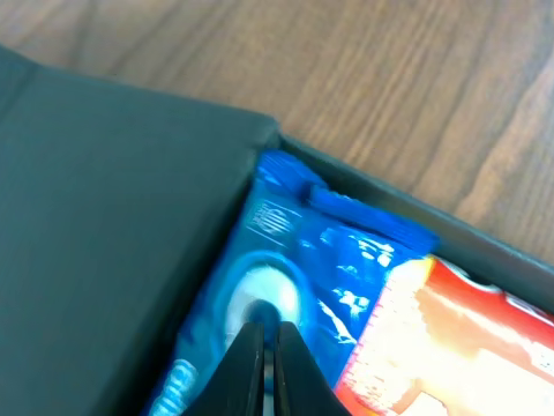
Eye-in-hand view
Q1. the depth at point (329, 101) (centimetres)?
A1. Around 21.9 cm

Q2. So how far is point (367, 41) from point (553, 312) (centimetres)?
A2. Around 17.2 cm

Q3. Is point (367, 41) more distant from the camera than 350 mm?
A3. No

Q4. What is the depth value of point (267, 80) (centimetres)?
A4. Around 22.2 cm

